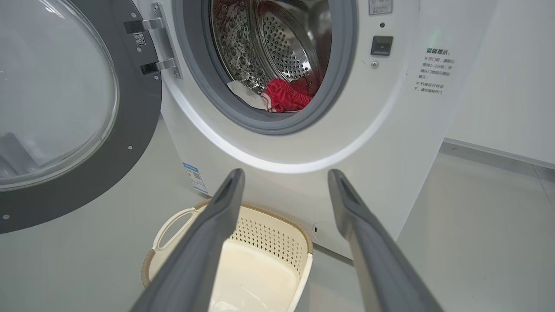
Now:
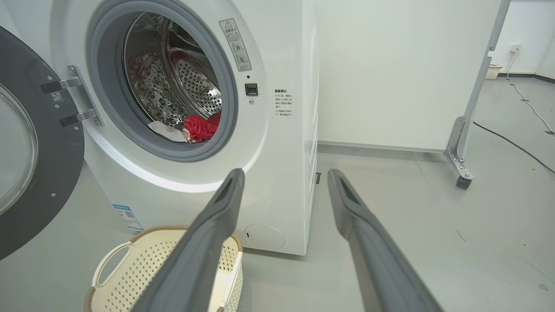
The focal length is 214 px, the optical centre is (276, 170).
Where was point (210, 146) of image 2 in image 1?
[298, 120]
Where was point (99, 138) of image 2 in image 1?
[176, 92]
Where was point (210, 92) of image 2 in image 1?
[293, 55]
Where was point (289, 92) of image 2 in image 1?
[453, 54]
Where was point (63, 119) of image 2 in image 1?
[143, 65]
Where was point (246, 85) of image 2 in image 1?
[375, 38]
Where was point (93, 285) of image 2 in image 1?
[154, 248]
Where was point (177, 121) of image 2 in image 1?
[254, 84]
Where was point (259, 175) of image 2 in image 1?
[354, 167]
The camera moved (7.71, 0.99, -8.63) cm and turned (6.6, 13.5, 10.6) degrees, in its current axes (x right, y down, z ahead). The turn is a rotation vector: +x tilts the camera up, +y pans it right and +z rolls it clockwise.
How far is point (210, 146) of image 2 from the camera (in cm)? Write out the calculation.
In image 1: (298, 120)
Lens distortion: small
With the camera's turn undone = (298, 120) rotated by (-6.6, -13.5, -10.6) degrees = (240, 147)
Parallax in x = 240 - 210 = 30 px
Pixels from centre = 240 - 276 = -36 px
Depth = (focal length · move right - pixels from centre · move ahead) / parallax = (214 · 7.71 - (-36) · (-8.63)) / 30 = (1649.94 - 310.68) / 30 = 1339.26 / 30 = 44.6 cm
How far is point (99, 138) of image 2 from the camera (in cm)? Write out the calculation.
In image 1: (176, 92)
Lens distortion: small
With the camera's turn undone = (176, 92) rotated by (-6.6, -13.5, -10.6) degrees = (98, 136)
Parallax in y = 136 - 138 = -2 px, too small to triangulate
Depth ≈ 49.6 cm
